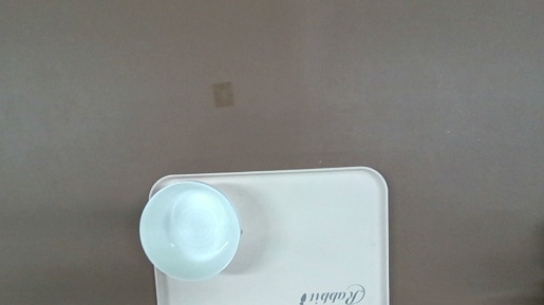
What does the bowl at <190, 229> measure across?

roughly 11.8 cm

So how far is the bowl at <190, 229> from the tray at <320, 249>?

roughly 17.0 cm

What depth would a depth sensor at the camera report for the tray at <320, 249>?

roughly 53.6 cm

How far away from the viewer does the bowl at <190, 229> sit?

roughly 52.3 cm

